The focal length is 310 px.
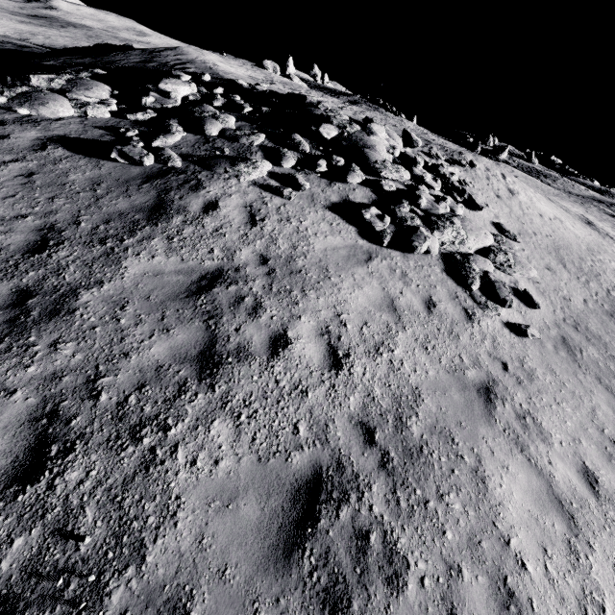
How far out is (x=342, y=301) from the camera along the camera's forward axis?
6.56 meters

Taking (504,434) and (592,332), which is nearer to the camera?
(504,434)

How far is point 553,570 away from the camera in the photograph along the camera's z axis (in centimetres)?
391

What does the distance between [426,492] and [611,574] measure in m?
2.71

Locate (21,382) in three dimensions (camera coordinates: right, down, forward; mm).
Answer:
(-3668, 968, 3945)

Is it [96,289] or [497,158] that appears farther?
[497,158]

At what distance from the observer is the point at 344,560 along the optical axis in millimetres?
3398

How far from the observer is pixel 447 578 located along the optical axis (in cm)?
351

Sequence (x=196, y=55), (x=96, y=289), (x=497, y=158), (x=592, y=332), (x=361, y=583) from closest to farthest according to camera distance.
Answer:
(x=361, y=583) → (x=96, y=289) → (x=592, y=332) → (x=196, y=55) → (x=497, y=158)

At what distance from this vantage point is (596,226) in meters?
22.3

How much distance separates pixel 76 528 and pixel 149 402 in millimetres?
1424

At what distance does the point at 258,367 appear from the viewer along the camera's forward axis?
16.0 ft

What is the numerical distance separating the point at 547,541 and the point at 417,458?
75.2 inches

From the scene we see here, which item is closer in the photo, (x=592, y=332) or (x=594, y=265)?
(x=592, y=332)

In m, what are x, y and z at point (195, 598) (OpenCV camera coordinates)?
(-1.05, 2.74, 2.89)

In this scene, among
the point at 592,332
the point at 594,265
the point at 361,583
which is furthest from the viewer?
the point at 594,265

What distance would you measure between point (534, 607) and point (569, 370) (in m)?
5.72

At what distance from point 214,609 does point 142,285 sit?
4.69 m

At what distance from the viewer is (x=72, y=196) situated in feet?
22.5

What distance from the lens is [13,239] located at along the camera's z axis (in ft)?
18.7

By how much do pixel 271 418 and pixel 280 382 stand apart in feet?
1.93

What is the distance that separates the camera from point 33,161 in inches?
294

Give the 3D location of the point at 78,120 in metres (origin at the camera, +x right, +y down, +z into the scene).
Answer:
(-7.01, -5.72, 9.41)
